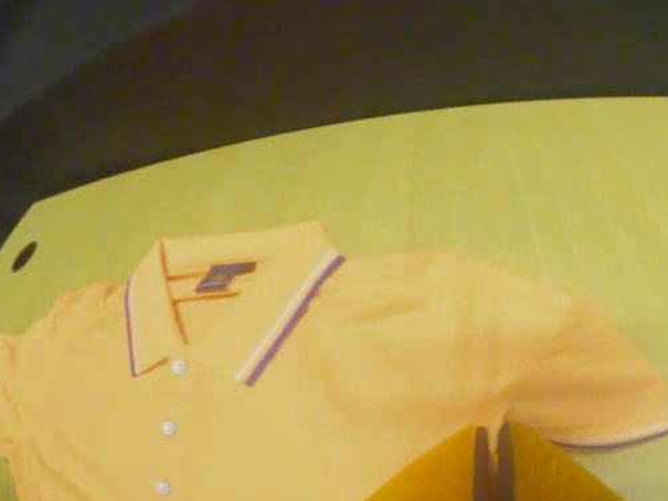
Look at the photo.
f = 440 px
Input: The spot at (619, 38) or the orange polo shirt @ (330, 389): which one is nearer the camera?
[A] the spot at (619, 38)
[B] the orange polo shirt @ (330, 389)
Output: B
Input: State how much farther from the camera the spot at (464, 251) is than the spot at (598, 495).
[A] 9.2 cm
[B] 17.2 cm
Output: B
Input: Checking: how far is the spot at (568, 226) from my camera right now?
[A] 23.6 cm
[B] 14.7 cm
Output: A
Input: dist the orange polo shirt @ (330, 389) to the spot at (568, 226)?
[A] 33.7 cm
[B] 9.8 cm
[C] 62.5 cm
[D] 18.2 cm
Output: D
